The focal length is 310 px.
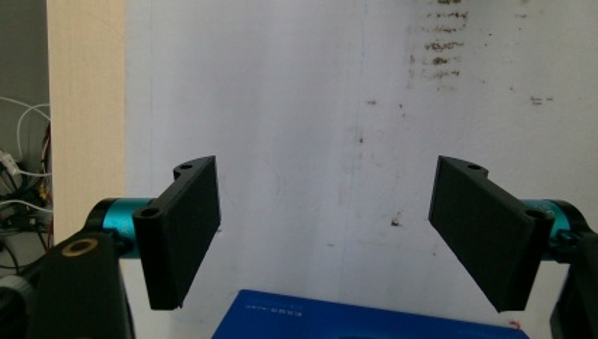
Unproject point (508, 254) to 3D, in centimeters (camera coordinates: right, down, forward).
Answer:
(4.9, 2.0, 7.2)

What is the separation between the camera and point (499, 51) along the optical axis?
0.23 metres

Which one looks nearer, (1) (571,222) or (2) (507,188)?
(1) (571,222)

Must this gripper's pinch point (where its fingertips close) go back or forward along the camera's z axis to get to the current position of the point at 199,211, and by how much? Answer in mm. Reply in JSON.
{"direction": "back", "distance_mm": 24}

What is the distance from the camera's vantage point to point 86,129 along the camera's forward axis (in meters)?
0.29

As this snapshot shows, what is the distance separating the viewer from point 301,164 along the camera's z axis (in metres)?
0.26

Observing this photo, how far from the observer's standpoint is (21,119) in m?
0.98

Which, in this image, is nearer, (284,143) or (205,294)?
(284,143)

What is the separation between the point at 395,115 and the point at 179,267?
21.2cm

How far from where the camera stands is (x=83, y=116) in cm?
28.9

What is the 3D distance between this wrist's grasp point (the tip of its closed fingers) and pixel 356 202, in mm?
153

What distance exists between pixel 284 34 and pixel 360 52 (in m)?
0.06

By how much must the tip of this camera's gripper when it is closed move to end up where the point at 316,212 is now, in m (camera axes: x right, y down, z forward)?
(0.005, 0.029, 0.151)

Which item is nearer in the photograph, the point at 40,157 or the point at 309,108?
the point at 309,108

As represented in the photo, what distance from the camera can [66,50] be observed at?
28.5 cm

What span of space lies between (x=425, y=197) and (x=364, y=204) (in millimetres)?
50

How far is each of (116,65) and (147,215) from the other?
265mm

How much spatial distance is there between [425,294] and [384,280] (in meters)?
0.04

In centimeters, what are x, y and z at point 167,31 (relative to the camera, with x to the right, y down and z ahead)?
(-11.1, -11.6, 25.6)

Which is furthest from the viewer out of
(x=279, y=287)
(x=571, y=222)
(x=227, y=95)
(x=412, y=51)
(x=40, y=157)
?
(x=40, y=157)

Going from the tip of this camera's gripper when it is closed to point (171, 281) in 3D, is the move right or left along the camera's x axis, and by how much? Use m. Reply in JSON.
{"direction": "left", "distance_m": 0.040}

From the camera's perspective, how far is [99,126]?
0.29m

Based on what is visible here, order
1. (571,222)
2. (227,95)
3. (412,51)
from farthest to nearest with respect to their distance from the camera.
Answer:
(227,95)
(412,51)
(571,222)

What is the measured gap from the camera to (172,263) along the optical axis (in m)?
0.07

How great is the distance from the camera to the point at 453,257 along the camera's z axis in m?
0.26

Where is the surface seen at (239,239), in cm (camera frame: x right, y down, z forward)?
(-5.4, 6.3, 27.6)

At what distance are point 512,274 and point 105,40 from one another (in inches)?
13.28
